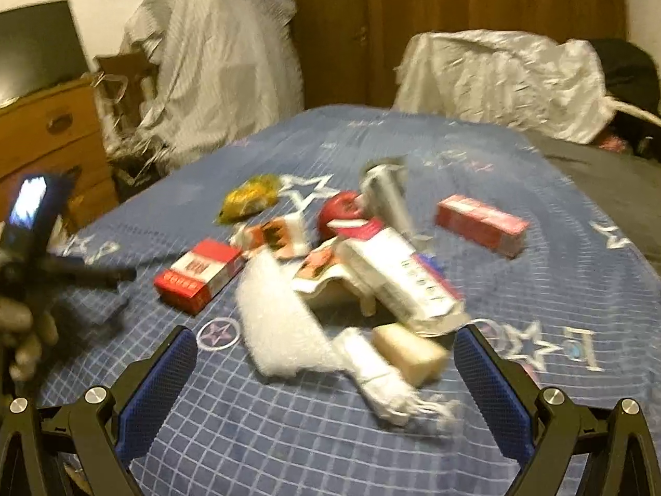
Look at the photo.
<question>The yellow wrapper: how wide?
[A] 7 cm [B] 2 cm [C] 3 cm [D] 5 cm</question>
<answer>D</answer>
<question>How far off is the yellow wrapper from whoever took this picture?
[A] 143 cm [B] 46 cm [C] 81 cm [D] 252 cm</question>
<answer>B</answer>
